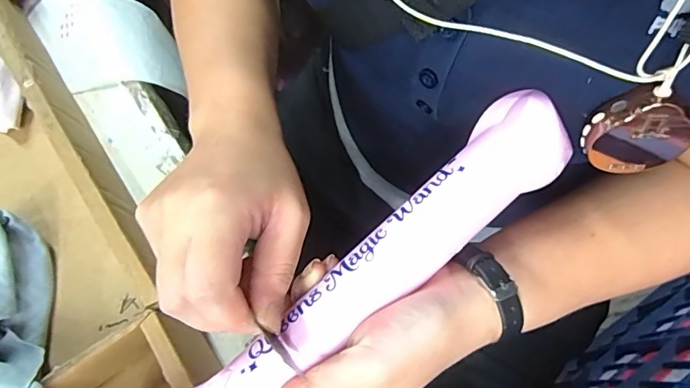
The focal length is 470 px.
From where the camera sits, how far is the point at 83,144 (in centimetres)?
35.0

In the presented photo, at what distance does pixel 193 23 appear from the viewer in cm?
32.4

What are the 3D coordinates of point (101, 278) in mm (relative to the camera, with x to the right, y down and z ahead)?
(-180, 63, 351)

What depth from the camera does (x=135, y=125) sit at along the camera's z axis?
1.322 feet

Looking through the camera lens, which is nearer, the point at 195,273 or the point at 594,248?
the point at 195,273

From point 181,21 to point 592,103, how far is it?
26.1 centimetres

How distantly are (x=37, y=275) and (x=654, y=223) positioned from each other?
1.330 ft

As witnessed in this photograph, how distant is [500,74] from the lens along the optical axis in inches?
9.60

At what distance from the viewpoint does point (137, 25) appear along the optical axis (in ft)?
1.490

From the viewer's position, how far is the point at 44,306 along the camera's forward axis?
342mm

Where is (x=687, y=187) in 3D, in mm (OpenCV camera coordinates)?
(193, -3, 259)

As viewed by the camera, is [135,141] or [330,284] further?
[135,141]

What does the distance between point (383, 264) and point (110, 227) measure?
18.7 cm

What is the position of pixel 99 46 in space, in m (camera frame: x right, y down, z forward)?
(-0.215, -0.128, 0.433)

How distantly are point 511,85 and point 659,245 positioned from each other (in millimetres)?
121

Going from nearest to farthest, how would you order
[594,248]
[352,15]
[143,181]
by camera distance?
[594,248], [352,15], [143,181]

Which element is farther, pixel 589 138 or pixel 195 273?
pixel 589 138

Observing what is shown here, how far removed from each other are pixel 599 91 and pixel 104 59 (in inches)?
15.58

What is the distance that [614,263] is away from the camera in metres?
0.248

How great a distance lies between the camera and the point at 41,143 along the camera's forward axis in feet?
1.292

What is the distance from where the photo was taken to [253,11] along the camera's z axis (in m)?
0.321

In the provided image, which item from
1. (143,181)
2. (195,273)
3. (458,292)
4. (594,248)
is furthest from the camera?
(143,181)

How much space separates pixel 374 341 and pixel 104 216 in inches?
7.98
